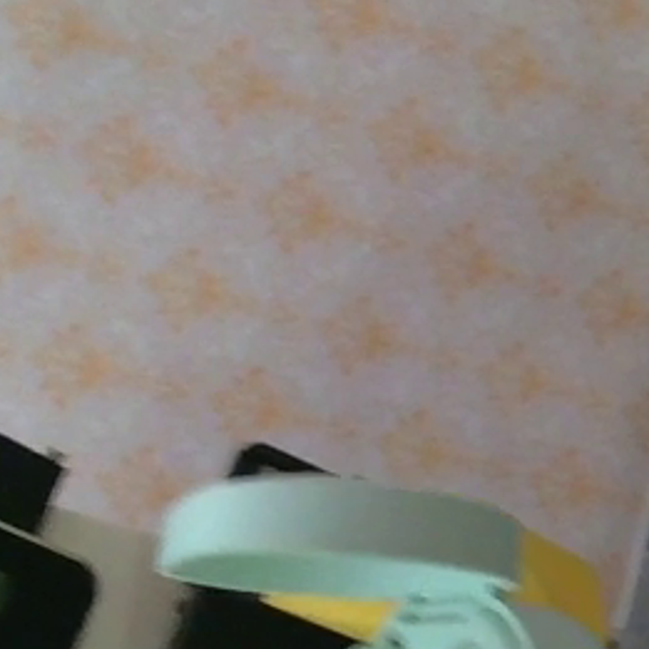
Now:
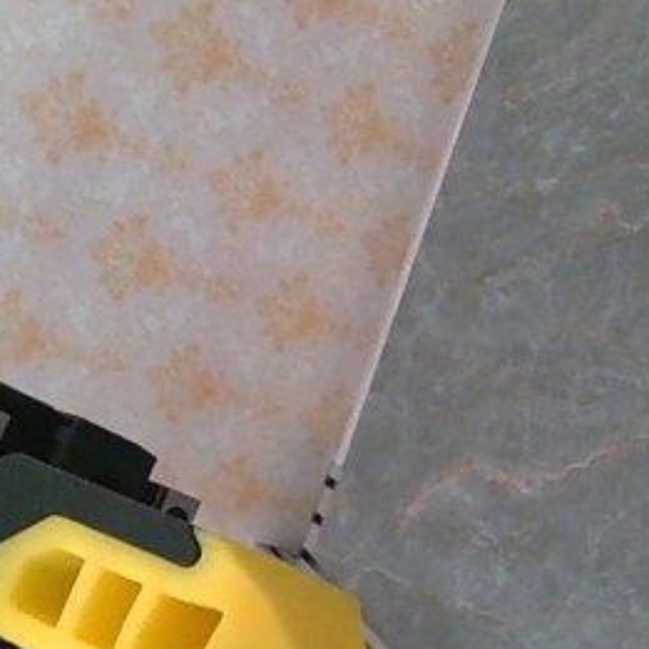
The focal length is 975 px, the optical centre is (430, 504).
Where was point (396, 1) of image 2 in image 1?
[636, 195]
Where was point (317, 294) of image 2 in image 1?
[585, 466]
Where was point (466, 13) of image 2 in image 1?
out of view
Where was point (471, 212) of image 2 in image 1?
out of view
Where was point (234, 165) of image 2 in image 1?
[501, 357]
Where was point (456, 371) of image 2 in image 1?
out of view
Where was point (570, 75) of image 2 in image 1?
out of view
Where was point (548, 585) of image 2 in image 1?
out of view
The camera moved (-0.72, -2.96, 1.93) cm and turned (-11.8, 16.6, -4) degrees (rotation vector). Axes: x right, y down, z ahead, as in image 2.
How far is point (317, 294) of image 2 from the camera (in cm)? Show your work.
In image 1: (585, 466)
Lens distortion: small
With the camera's turn undone = (585, 466) rotated by (11.8, -16.6, 4) degrees = (310, 261)
Disparity in y = 261 - 294 = -33 px
Pixels from centre = 261 - 504 = -243 px
Depth = (focal length * move down - pixels from centre * move ahead) / disparity = (975 * (-2.96) - (-243) * 1.93) / (-33) = (-2886 - (-468.99)) / (-33) = -2417.01 / (-33) = 73.2 cm
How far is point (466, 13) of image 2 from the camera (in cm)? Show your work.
In image 1: out of view, so can't triangulate
Depth ≈ 70.3 cm
